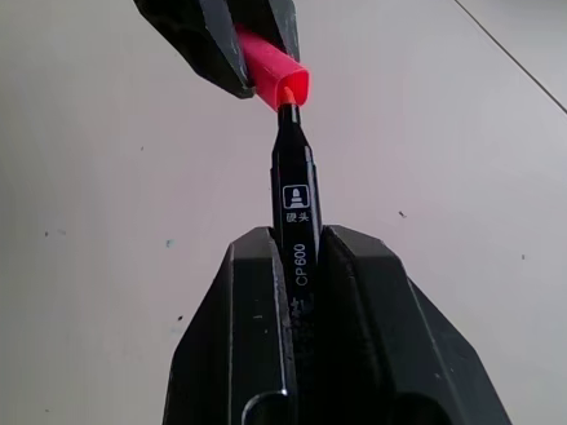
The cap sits 111 millimetres from the camera.
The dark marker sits 96 millimetres from the camera.
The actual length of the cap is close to 18 millimetres.
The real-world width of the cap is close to 11 millimetres.
